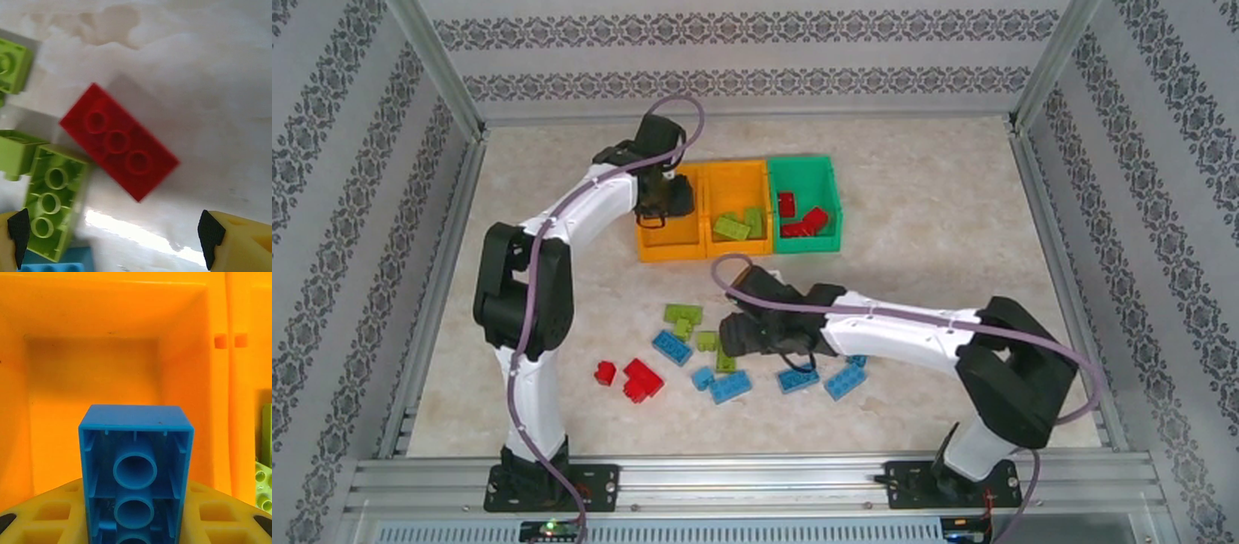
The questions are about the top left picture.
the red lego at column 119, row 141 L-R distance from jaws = 4 millimeters right
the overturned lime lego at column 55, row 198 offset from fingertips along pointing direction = 36 millimeters
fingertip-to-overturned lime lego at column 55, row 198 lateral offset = 34 millimeters left
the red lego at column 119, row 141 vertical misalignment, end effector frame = 16 millimeters up
